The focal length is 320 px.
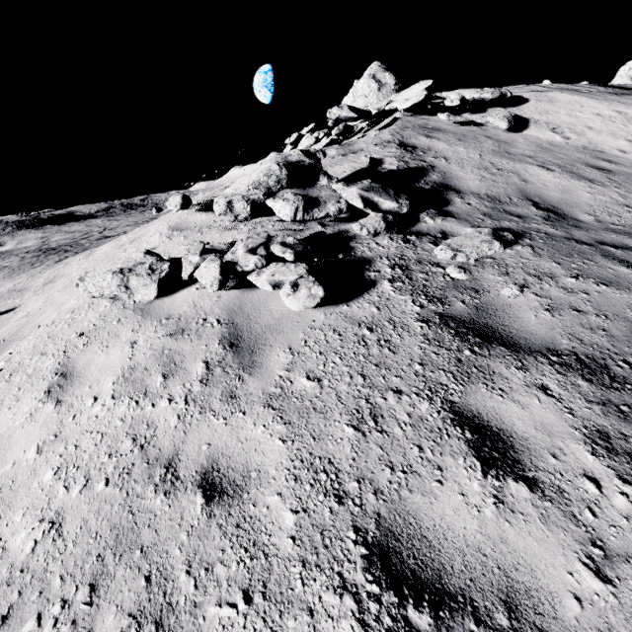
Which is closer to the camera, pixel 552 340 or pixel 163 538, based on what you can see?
pixel 163 538

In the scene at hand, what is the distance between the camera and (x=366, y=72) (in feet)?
53.0

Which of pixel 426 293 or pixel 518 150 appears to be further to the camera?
pixel 518 150

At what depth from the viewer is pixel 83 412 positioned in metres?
3.03

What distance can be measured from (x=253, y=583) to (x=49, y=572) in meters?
1.40

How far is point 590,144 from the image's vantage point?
8.80 m

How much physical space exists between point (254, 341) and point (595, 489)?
2.91 meters

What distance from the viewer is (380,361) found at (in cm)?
298

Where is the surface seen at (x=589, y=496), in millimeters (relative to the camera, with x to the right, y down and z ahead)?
(1730, 1142, 2002)

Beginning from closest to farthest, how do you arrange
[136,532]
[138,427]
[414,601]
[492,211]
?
[414,601]
[136,532]
[138,427]
[492,211]

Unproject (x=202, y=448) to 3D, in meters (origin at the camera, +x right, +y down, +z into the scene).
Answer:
(-0.91, 1.06, 2.53)

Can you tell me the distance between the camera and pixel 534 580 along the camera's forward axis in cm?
172

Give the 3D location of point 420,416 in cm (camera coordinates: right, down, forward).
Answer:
(83, 80, 252)

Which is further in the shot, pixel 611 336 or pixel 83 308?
pixel 83 308

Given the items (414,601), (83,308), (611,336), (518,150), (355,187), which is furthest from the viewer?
(518,150)

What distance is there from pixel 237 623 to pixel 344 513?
2.62ft

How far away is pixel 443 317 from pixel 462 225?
2330 millimetres

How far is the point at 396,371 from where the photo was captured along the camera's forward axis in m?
2.88

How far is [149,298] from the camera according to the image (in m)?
4.19

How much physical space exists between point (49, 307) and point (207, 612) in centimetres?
555

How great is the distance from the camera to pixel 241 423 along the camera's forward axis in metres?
2.64

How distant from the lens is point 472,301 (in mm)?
3525

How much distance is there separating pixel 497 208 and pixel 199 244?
5091mm
